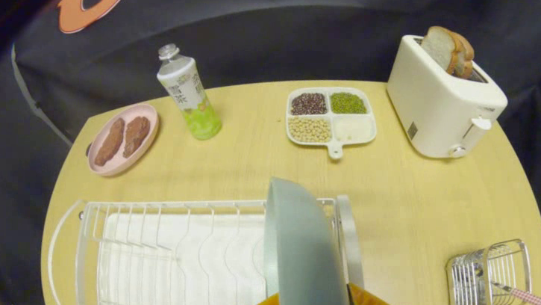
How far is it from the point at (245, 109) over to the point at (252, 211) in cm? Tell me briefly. About 25.4 cm, straight-line.
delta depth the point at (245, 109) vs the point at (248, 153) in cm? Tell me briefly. The gap is 7.9 cm.
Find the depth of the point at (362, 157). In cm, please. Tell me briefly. 36.9 cm, roughly.
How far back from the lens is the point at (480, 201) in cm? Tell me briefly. Its depth is about 27.0 cm.
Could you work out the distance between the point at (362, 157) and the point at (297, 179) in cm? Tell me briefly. Close to 11.5 cm.
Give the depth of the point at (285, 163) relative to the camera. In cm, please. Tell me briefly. That's 38.2 cm.
